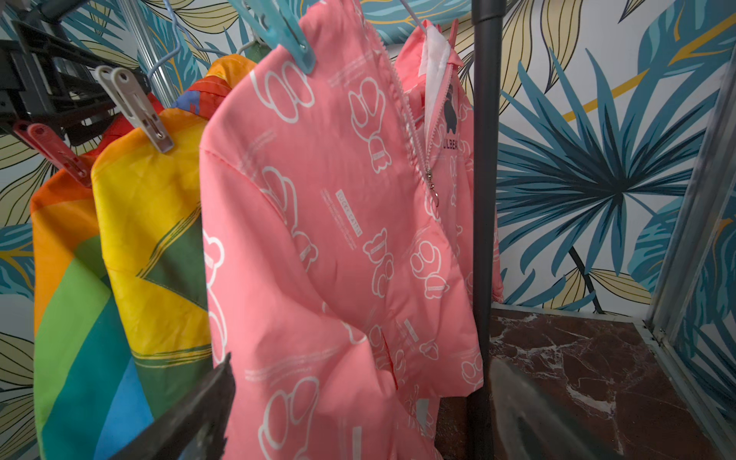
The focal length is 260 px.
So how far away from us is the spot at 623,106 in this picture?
45.4 centimetres
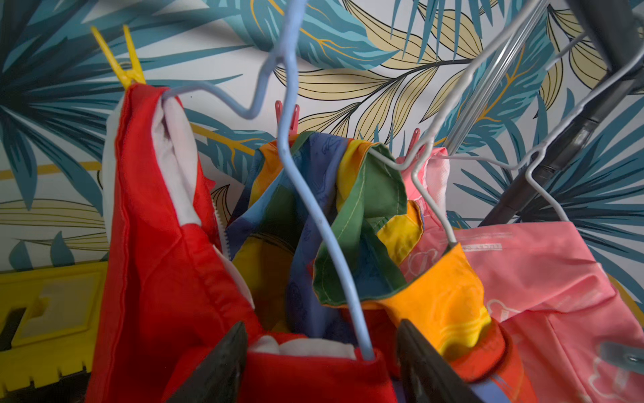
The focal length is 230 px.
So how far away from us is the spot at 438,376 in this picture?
6.5 centimetres
